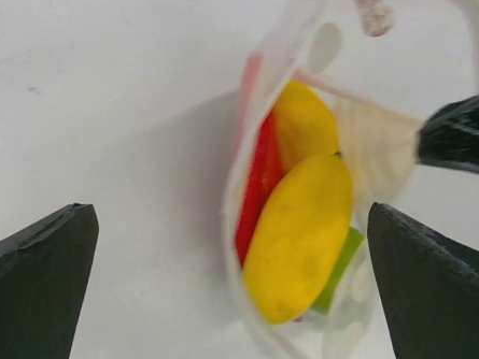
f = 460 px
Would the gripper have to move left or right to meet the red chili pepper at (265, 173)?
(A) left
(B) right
B
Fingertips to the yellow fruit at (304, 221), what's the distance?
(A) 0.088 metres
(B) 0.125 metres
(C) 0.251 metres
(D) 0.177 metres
D
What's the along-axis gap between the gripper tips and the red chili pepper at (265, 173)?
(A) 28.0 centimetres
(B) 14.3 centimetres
B
